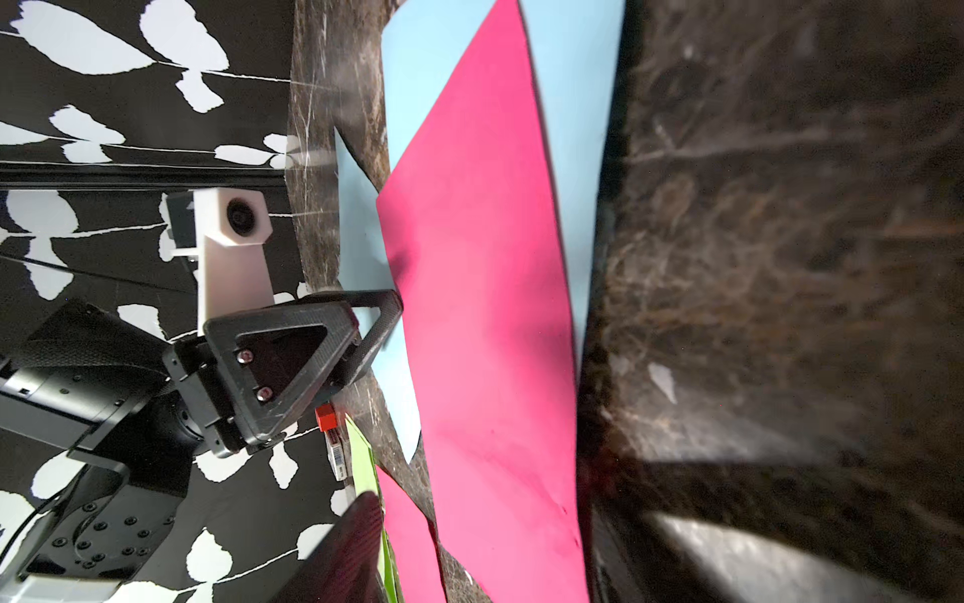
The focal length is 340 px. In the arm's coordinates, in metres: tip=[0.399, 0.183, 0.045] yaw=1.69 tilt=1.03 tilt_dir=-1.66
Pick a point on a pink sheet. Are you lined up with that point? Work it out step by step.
Pink sheet: at (467, 208)
Going straight down, the gripper lands at: (553, 465)
Error right in the picture ≈ -0.050 m
Error up in the picture ≈ 0.073 m
Picture right, in the arm's axes = (cos(yaw), sin(yaw)) = (cos(1.69), sin(1.69)) = (-0.119, 0.993)
Picture up, in the arm's axes = (-sin(yaw), cos(yaw)) = (-0.993, -0.119)
Move = error right × picture right + error up × picture up = -0.050 × (-0.119, 0.993) + 0.073 × (-0.993, -0.119) = (-0.067, -0.058) m
Goal = tip + move = (0.399, 0.183) + (-0.067, -0.058) = (0.332, 0.125) m
Distance to move = √((-0.067)² + (-0.058)²) = 0.089 m
Lined up (within 0.02 m)? 0.089 ≥ 0.02, so no
